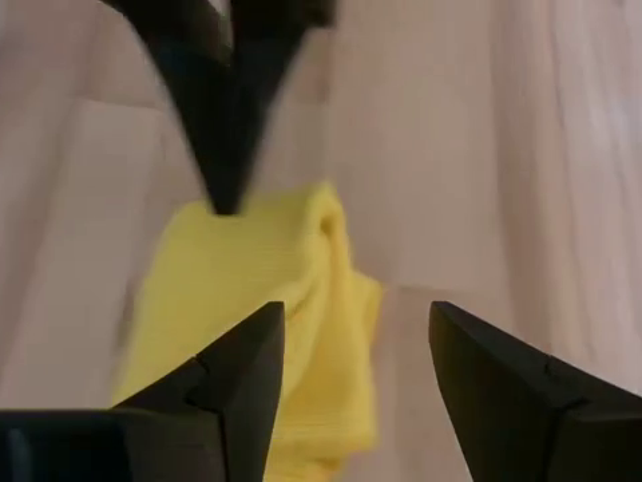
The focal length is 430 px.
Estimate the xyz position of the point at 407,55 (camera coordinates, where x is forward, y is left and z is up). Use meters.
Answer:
(0.282, -0.056, 0.120)

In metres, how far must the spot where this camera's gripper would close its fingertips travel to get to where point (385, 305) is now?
0.126

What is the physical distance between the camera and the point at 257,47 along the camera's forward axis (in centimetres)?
12.6

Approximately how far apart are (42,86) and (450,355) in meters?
0.248

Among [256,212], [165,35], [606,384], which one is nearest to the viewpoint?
[606,384]

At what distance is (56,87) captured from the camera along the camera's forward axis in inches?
9.17

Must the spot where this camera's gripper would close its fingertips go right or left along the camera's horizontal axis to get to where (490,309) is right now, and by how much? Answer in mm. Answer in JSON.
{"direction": "right", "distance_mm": 83}

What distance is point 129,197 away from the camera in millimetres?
223

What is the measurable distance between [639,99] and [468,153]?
0.494 feet

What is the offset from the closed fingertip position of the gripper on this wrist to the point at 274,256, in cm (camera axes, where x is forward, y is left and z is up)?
(4.8, 2.8, 1.4)

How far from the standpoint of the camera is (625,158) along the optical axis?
0.291 m

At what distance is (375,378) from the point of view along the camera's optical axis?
0.220 meters

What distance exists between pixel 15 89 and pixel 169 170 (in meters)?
0.091

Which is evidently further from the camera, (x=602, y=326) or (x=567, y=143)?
(x=567, y=143)

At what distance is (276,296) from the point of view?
151 mm

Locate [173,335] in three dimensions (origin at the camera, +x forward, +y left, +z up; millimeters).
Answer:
(156, 53, -34)

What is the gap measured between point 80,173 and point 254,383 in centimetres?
19.4

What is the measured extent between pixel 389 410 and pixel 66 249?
0.579 ft

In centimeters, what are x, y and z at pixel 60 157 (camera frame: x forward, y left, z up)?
(22.3, 13.3, 4.3)

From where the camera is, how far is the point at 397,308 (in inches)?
9.14

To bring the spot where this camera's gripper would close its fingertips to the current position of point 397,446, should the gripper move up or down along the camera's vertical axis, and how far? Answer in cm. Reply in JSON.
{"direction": "down", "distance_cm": 8.1}

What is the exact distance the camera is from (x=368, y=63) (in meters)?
0.275

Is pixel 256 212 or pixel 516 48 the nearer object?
pixel 256 212

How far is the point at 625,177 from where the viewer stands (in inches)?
11.27

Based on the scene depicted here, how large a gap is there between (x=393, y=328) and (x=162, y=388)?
0.178m

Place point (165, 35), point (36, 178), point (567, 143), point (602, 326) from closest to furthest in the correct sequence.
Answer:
1. point (165, 35)
2. point (36, 178)
3. point (602, 326)
4. point (567, 143)

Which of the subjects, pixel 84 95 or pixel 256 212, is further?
pixel 84 95
